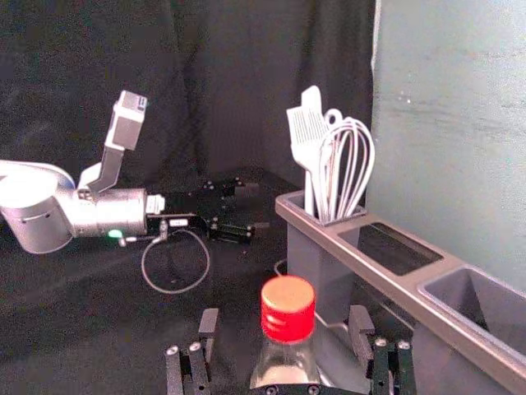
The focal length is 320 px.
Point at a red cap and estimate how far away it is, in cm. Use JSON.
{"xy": [288, 295], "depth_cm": 17.2}
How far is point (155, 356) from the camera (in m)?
0.34
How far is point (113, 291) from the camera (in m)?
0.43
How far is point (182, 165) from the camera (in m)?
0.83
